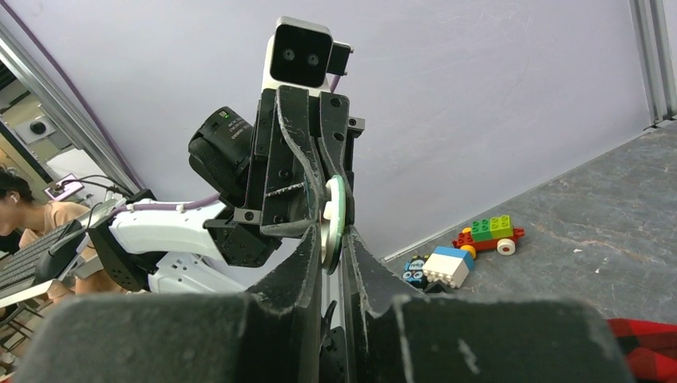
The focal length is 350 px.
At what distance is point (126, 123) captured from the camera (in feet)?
2.239

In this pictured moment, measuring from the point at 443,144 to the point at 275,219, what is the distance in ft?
1.883

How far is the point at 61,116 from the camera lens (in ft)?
2.119

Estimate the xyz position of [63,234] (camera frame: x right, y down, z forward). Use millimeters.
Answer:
(-505, 77, 632)

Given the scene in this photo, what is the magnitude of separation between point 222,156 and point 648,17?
76.8 centimetres

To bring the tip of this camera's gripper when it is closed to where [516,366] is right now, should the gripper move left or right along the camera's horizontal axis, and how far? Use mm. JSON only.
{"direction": "right", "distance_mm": 17}

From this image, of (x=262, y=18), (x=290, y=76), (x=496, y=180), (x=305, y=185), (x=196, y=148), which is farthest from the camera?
(x=496, y=180)

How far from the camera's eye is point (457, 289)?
56.8 cm

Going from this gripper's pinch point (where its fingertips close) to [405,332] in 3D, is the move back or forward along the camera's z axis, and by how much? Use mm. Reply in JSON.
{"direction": "back", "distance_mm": 112}

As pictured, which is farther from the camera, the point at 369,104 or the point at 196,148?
the point at 369,104

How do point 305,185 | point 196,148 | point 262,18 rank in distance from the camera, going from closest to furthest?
point 305,185 < point 196,148 < point 262,18

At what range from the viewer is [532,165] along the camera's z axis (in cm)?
73.6

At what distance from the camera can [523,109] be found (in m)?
0.688

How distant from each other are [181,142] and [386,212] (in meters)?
0.459

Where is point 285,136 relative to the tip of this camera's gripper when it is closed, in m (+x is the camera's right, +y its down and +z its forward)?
(-0.029, -0.051, 0.057)

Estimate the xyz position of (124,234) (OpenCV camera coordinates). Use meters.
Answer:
(-0.273, 0.053, 0.440)

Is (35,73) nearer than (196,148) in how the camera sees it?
No

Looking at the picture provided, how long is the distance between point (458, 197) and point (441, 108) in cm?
20.4

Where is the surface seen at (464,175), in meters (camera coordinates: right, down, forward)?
(0.275, -0.038, 0.743)

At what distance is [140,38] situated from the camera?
2.035 ft

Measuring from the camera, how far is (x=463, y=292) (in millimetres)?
558

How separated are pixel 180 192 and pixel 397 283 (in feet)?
2.464

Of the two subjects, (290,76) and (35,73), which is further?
(35,73)

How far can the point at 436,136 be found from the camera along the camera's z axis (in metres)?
0.707

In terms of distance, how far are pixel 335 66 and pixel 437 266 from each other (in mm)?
429

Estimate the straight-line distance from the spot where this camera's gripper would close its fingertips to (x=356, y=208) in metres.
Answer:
0.626

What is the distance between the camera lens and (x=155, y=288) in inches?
19.01
